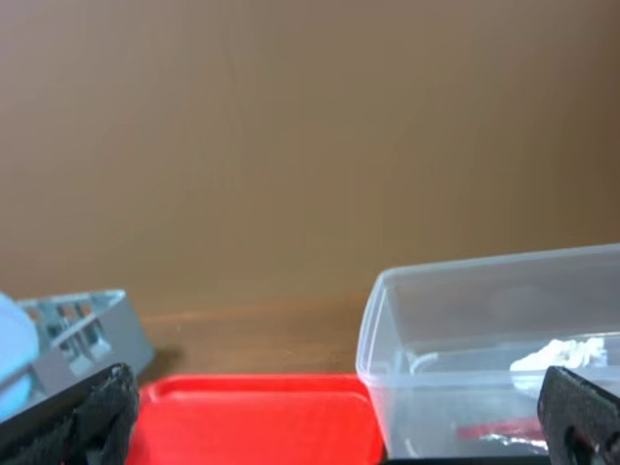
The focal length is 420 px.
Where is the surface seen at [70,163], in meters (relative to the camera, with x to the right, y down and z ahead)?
(-0.377, -0.109, 0.685)

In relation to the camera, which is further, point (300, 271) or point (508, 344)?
point (300, 271)

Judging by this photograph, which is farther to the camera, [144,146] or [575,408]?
[144,146]

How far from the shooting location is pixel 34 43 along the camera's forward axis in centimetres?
63.3

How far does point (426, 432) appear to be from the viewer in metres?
0.29

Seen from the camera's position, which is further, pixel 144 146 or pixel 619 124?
pixel 144 146

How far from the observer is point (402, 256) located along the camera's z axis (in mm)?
626

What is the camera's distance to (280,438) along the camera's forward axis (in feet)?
1.29

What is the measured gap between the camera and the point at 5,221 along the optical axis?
74.9 cm

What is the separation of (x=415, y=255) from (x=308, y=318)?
0.606ft

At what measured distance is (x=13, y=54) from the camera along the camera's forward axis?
25.40 inches

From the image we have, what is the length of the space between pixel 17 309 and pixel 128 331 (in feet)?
0.53

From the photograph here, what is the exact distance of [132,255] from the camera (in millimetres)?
719

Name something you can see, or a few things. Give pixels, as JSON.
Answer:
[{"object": "clear tub", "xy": [562, 332]}]

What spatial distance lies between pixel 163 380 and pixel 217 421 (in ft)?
0.35

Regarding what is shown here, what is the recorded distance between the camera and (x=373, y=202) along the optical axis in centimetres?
60.8

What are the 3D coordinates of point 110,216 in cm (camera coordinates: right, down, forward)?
(-32.3, -2.6, 70.3)

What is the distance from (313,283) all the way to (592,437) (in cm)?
60.0
